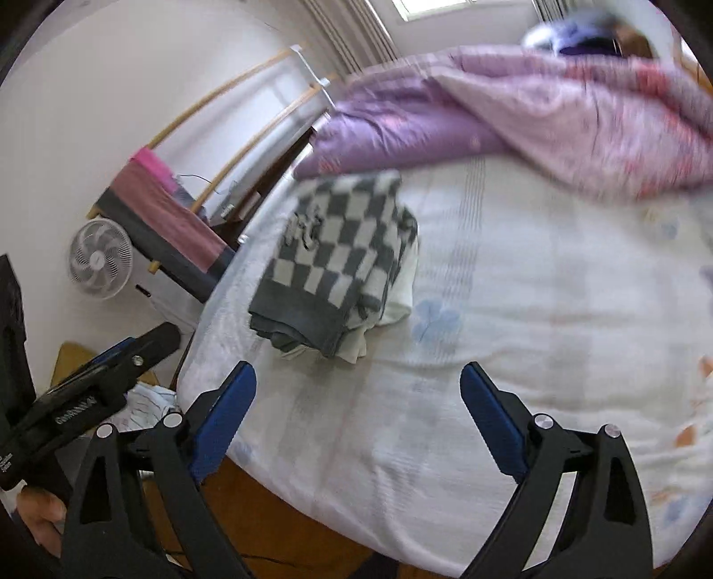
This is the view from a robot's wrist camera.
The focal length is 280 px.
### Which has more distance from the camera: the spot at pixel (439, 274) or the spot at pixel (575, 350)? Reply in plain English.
Between the spot at pixel (575, 350) and the spot at pixel (439, 274), the more distant from the lens is the spot at pixel (439, 274).

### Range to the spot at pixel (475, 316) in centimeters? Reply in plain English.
Looking through the camera, the spot at pixel (475, 316) is about 42.2 cm away.

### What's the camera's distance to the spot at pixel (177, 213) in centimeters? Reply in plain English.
The estimated depth of the spot at pixel (177, 213) from the camera is 121.4 cm.

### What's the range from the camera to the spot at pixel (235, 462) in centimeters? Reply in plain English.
The distance between the lens and the spot at pixel (235, 462) is 46.7 cm.

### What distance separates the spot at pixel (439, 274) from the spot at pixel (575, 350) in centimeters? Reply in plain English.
As the crow flies, the spot at pixel (439, 274) to the spot at pixel (575, 350) is 28.8 cm.

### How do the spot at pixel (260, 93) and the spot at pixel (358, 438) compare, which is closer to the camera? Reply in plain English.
Of the spot at pixel (358, 438) and the spot at pixel (260, 93), the one nearer the lens is the spot at pixel (358, 438).

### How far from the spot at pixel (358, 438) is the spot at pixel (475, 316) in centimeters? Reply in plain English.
The Euclidean distance from the spot at pixel (475, 316) to the spot at pixel (358, 438) measures 27.9 cm.

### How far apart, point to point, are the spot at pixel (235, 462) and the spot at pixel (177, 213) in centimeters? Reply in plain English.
The estimated distance from the spot at pixel (177, 213) to the spot at pixel (235, 462) is 130.8 cm.

